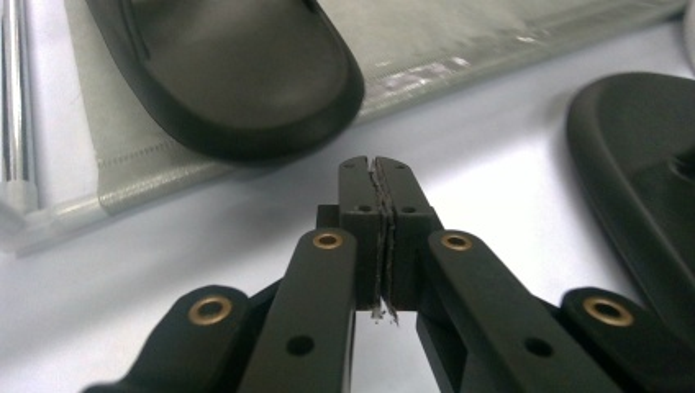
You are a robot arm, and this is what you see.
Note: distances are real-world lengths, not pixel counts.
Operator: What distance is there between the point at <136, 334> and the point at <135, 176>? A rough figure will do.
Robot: around 6 centimeters
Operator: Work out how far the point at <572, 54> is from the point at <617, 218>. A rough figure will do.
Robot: around 13 centimeters
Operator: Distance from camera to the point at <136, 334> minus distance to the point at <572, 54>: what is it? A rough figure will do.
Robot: around -10 centimeters
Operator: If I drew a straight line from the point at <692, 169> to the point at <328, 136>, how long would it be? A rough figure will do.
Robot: around 15 centimeters
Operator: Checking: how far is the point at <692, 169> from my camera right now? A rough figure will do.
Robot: around 15 centimeters
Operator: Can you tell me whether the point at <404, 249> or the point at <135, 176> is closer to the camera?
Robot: the point at <404, 249>
